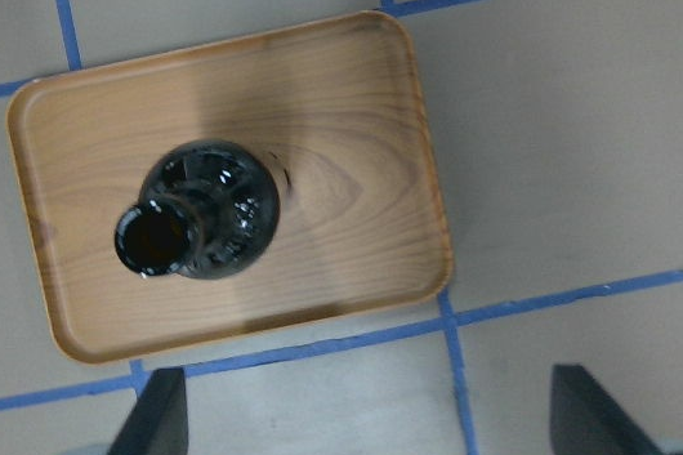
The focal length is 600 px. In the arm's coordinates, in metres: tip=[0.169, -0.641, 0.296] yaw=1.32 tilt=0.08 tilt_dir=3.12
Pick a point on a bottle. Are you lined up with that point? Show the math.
Bottle: pixel (164, 240)
Where the gripper would land: (342, 231)
Gap right in the image: about -0.074 m
Gap up in the image: about 0.027 m
Image right, in the arm's axes = (cos(yaw), sin(yaw)) = (cos(1.32), sin(1.32)) = (0.248, 0.969)
Image up, in the arm's axes = (-sin(yaw), cos(yaw)) = (-0.969, 0.248)
Move = gap right * image right + gap up * image up = -0.074 * (0.248, 0.969) + 0.027 * (-0.969, 0.248) = (-0.045, -0.065) m
New position = tip + move = (0.169, -0.641) + (-0.045, -0.065) = (0.124, -0.706) m
Distance to move = sqrt((-0.045)^2 + (-0.065)^2) = 0.079 m
Lined up (within 0.02 m)? 0.079 >= 0.02, so no
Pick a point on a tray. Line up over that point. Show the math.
Tray: pixel (318, 93)
Where the gripper would land: (342, 231)
Gap right in the image: about -0.017 m
Gap up in the image: about 0.106 m
Image right, in the arm's axes = (cos(yaw), sin(yaw)) = (cos(1.32), sin(1.32)) = (0.248, 0.969)
Image up, in the arm's axes = (-sin(yaw), cos(yaw)) = (-0.969, 0.248)
Move = gap right * image right + gap up * image up = -0.017 * (0.248, 0.969) + 0.106 * (-0.969, 0.248) = (-0.107, 0.010) m
New position = tip + move = (0.169, -0.641) + (-0.107, 0.010) = (0.062, -0.631) m
Distance to move = sqrt((-0.107)^2 + 0.010^2) = 0.107 m
Already lined up (within 0.02 m)? 0.107 >= 0.02, so no
